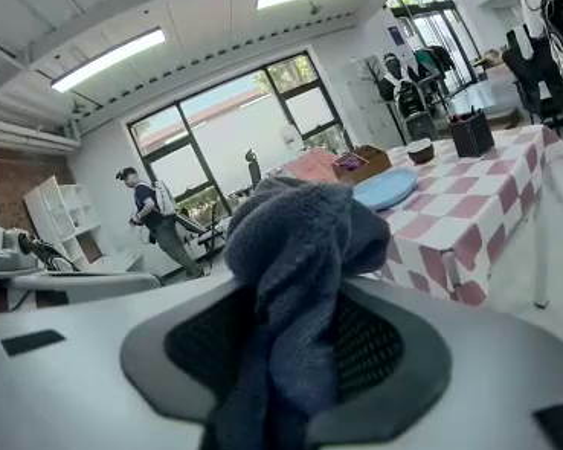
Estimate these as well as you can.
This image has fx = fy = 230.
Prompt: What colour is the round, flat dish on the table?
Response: The dish is light blue.

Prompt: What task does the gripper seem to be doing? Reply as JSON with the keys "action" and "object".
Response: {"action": "holding up or moving", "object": "cloth"}

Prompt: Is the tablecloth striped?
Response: No, it's checked.

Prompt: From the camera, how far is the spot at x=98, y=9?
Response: 112 cm

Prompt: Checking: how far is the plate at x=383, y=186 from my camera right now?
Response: 73 cm

